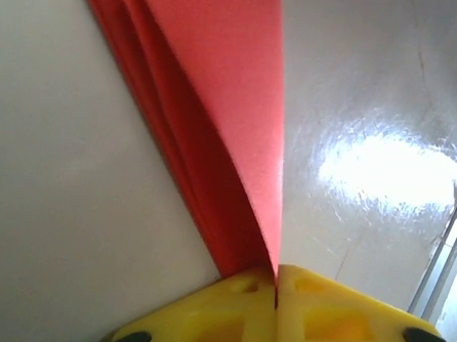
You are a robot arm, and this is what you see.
Which way is the paper at pixel column 209, row 15 from the fingertips, left or right, and how far?
Looks like 0.011m left.
Which vertical way does the arm shift, in its camera's picture, to aim straight at the paper at pixel column 209, row 15?
Shift up.
How much distance separates the camera from the paper at pixel column 209, row 15?
About 0.065m.
